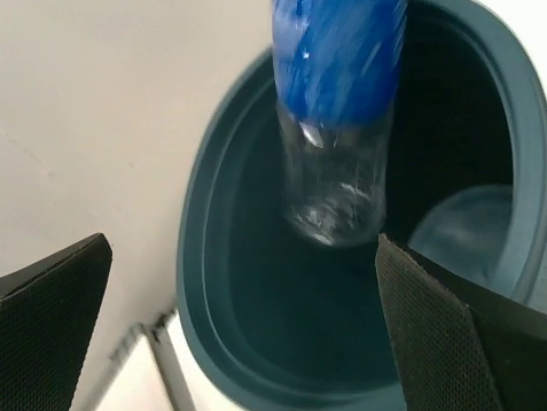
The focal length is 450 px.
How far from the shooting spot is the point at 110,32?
51.4 centimetres

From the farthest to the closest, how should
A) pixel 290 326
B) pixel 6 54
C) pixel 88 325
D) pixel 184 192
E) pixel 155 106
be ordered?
pixel 184 192 > pixel 155 106 > pixel 6 54 > pixel 290 326 > pixel 88 325

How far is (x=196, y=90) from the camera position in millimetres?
609

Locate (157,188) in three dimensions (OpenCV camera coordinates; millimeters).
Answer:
(-172, -25, 664)

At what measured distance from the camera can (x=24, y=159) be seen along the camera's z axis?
1.776ft

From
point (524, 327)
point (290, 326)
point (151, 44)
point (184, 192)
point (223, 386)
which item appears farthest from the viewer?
point (184, 192)

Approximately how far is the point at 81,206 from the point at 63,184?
44 millimetres

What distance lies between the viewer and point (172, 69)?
576 mm

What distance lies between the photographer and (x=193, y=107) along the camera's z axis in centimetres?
62.1

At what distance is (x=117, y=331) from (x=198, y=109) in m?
0.422

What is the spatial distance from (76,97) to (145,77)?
0.087 meters

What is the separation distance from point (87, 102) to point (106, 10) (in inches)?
4.41

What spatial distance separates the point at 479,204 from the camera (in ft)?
1.357

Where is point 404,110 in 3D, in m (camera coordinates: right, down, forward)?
(0.094, -0.068, 0.325)

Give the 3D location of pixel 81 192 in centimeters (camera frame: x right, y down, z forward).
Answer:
(-26.2, -1.8, 60.4)

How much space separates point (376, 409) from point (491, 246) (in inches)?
10.61

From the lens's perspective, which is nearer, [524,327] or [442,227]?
[524,327]

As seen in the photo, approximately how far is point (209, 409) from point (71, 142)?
0.393 metres

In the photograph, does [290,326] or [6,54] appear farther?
[6,54]

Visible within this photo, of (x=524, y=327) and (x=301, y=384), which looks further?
(x=301, y=384)

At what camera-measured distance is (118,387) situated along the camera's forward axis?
30.33 inches

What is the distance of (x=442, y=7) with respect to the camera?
0.671 feet

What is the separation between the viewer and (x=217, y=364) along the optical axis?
0.247 meters
